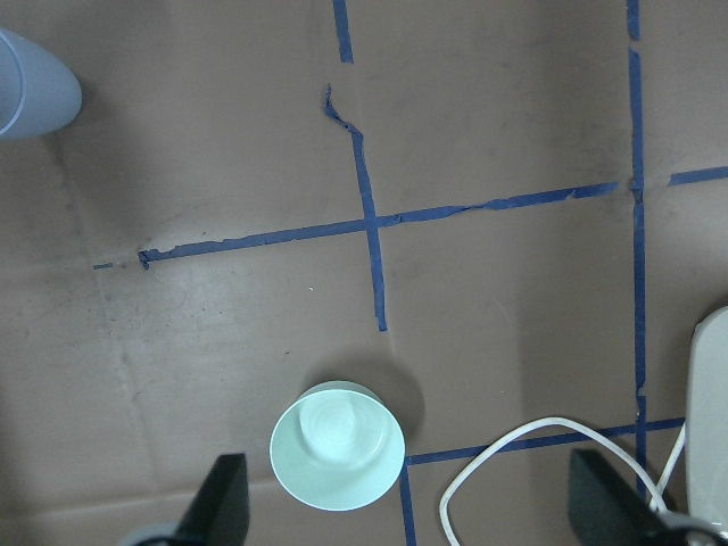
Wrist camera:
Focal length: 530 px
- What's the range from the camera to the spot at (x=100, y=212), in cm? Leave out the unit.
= 45.3
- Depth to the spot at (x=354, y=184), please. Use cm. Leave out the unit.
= 45.2
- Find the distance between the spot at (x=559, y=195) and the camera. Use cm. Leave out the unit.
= 45.7
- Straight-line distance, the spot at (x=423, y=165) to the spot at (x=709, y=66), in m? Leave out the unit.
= 0.251
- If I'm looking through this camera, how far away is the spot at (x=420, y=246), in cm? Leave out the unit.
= 46.5
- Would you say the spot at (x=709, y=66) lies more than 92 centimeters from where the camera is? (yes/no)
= no
